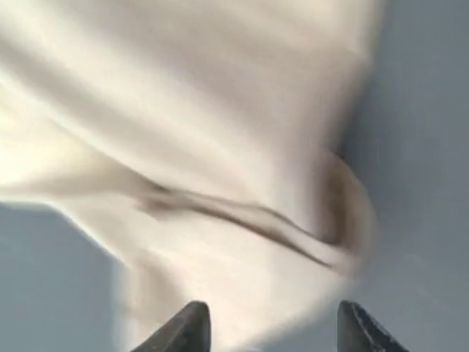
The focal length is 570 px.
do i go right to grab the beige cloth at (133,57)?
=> No.
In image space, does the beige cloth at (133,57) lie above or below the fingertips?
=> Above.
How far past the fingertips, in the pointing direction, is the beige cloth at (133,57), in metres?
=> 0.110
